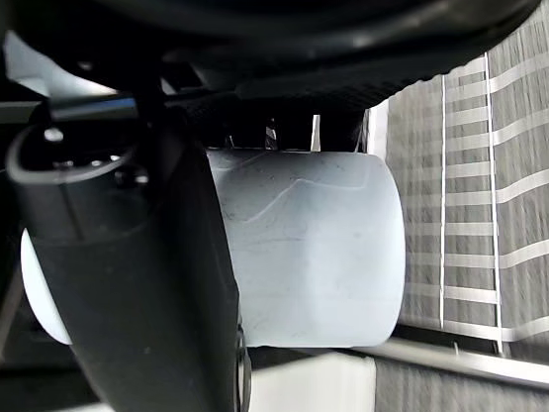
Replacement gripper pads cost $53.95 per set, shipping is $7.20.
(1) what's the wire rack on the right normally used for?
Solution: Holding or draining items
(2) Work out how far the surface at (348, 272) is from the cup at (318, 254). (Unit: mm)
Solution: 12 mm.
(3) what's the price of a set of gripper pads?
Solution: $53.95
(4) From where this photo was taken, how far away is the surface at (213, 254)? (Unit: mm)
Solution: 62 mm.
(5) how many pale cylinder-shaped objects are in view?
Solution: One
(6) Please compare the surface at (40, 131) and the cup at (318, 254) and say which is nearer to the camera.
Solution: The surface at (40, 131).
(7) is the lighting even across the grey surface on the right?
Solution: No, bright light and rack shadows make stripes across it.
